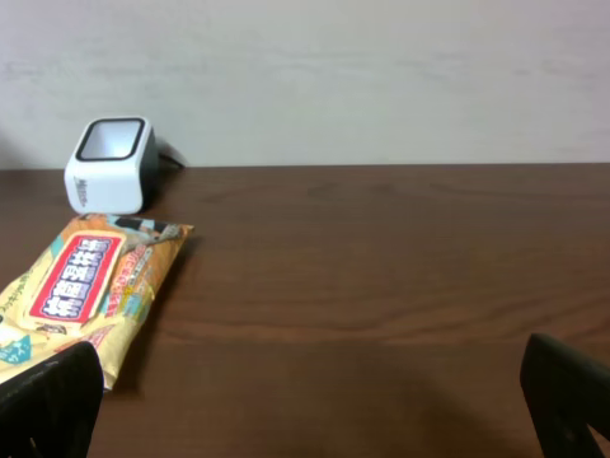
Operator: Find the distance between point [536, 126] and the camera. I need it in centimeters.
Robot: It's 57.7 centimeters away.
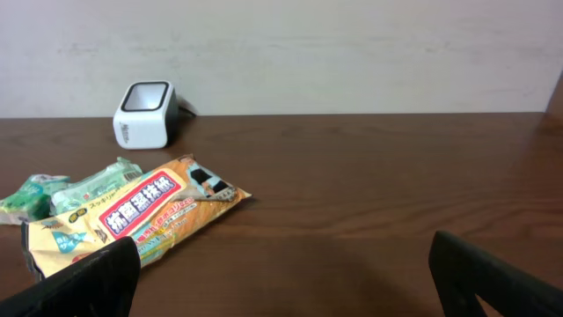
Operator: Find the distance between point [391, 118] and the camera. I need it in centimeters.
Robot: It's 58.1 centimeters away.
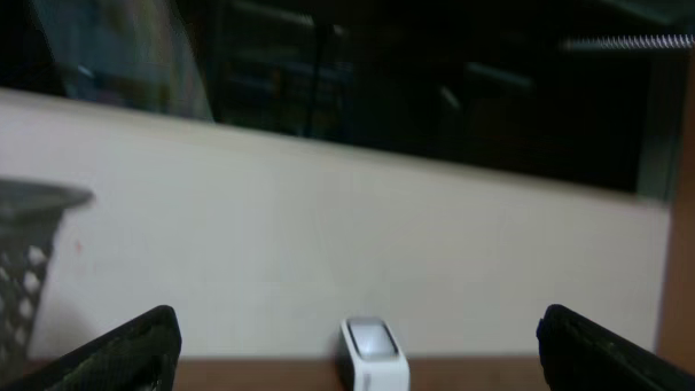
Operator: Find the distance between point [260, 24] and the camera. I need it in centimeters.
Robot: It's 78.5 centimeters away.
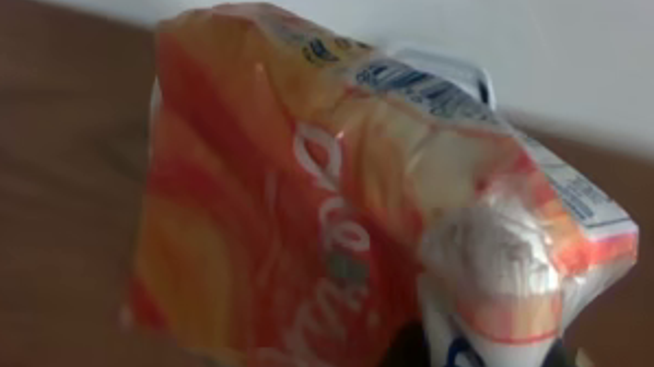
Operator: Find the distance between point [593, 20] and the camera. I need it in centimeters.
Robot: It's 50.0 centimeters away.
